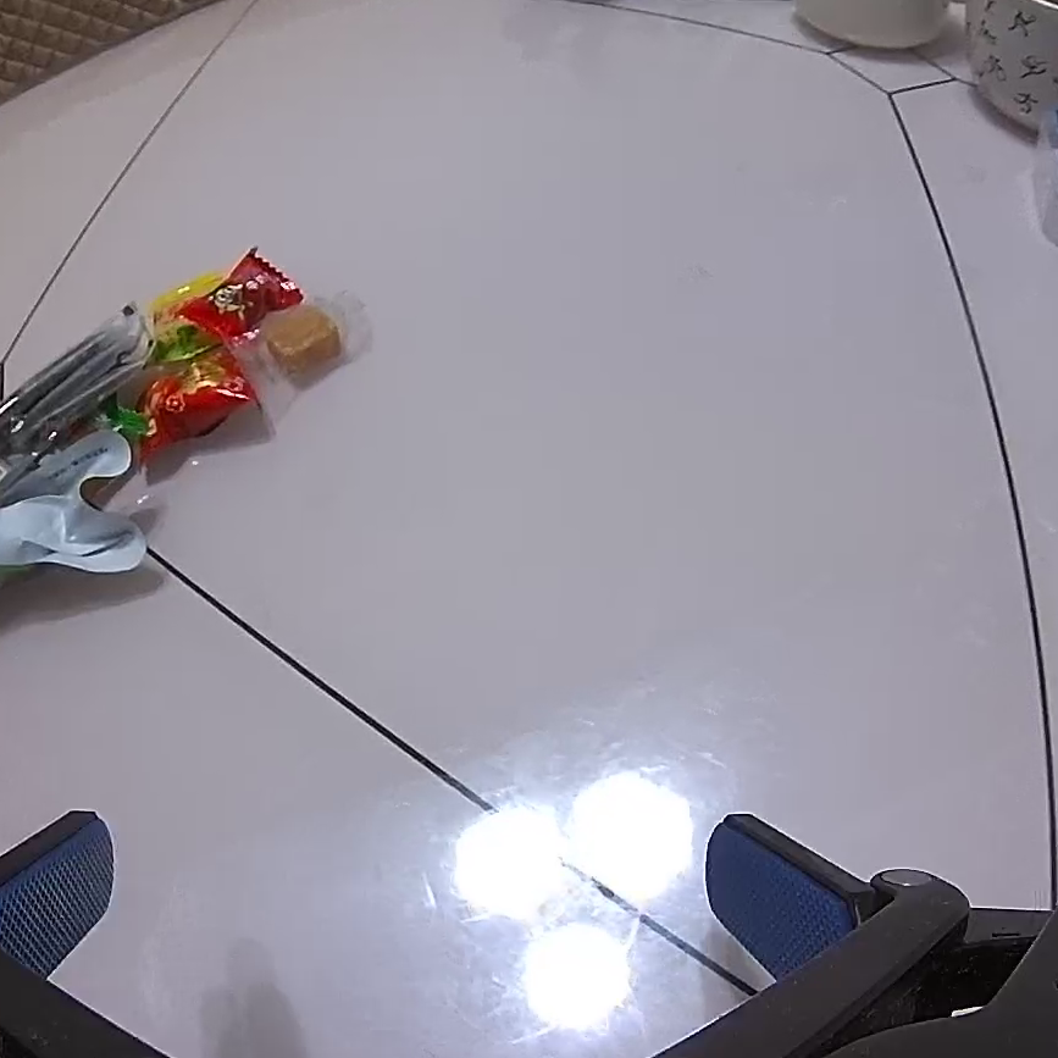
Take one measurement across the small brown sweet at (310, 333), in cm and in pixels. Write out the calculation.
True span ≈ 2.4 cm
Edge pixels: (270, 354), (336, 321)
Span in the image = √((336 - 270)² + (354 - 321)²) = 74 px
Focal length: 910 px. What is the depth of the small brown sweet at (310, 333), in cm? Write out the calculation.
Distance = focal length · true span / span in the image = 910 · 2.4 / 74 = 29.5 cm
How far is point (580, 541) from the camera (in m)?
0.237
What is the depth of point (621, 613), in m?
0.224
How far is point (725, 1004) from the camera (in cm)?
17.2
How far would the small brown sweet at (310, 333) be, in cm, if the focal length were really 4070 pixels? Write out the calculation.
Distance = focal length · true span / span in the image = 4070 · 2.4 / 74 = 132.0 cm
